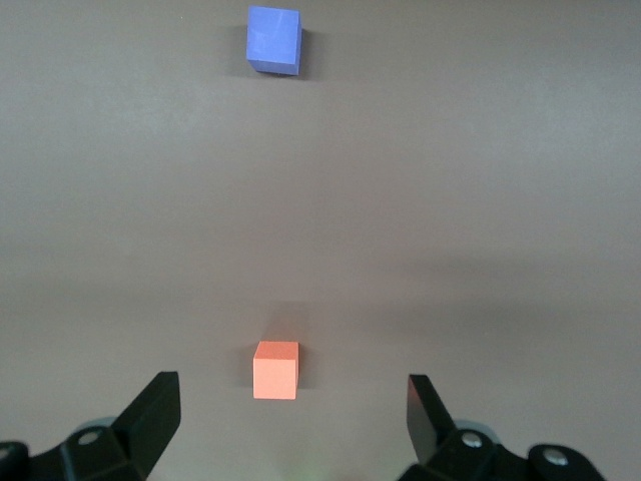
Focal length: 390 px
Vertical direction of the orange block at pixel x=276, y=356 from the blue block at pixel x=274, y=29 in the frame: down
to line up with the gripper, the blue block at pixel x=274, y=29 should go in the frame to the right.
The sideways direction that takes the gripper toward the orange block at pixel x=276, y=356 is left.
